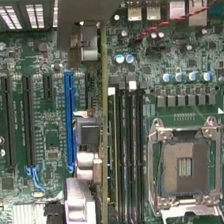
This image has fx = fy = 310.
**Question:** Distance of the board near (x=46, y=140) relative to the surface at (x=42, y=35)? Round it. Reply in plain English.
**Answer:** Somewhere around 10 cm.

**Question:** Distance of the board near (x=46, y=140) from the lens? Round it. Reply in plain English.
**Answer:** 31 cm, roughly.

**Question:** Distance of the surface at (x=217, y=24) from the lens? Round it. Reply in plain English.
**Answer:** 33 cm.

**Question:** What's the camera depth reading for the surface at (x=165, y=168)? Round it. Reply in plain English.
**Answer:** Estimated at 33 cm.

**Question:** Distance of the surface at (x=111, y=71) from the lens? Round it. Reply in plain English.
**Answer:** It's 31 cm away.

